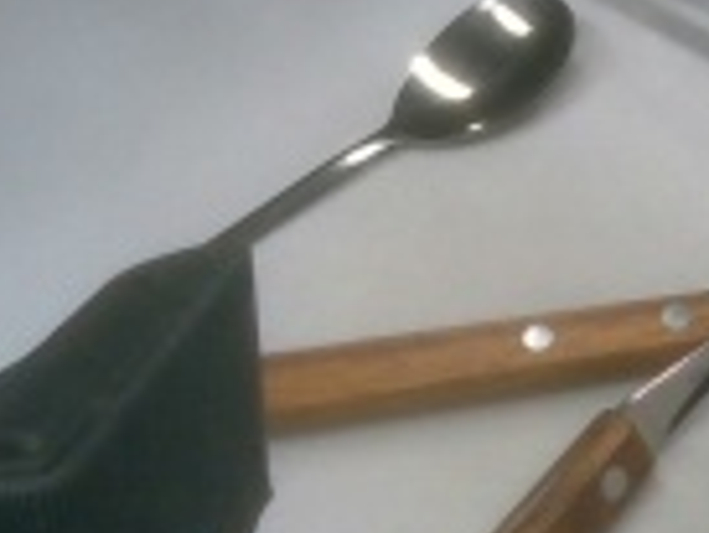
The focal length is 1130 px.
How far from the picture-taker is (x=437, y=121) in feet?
0.89

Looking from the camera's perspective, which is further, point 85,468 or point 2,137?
point 2,137

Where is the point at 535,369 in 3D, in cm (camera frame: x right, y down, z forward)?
(3.5, 2.0, 21.5)

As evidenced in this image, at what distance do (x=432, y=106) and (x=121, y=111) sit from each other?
0.298 ft

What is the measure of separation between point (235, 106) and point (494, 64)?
7.3cm

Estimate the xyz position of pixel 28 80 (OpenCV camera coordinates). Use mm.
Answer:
(-89, -53, 336)

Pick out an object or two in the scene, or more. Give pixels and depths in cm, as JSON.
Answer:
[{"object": "fork", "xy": [701, 364], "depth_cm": 20.4}]

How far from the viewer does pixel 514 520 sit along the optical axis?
19.4cm

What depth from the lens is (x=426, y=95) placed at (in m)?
0.27

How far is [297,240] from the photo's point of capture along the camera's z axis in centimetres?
26.8

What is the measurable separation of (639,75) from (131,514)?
217 mm

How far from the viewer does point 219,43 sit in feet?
1.06

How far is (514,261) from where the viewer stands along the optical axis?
0.802ft

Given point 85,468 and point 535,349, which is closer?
point 85,468

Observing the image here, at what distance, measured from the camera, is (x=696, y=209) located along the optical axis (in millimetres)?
238

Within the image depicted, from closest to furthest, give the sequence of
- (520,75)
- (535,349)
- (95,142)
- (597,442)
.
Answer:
(597,442) → (535,349) → (520,75) → (95,142)

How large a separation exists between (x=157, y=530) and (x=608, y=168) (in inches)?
7.45

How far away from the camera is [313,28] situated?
31.5cm
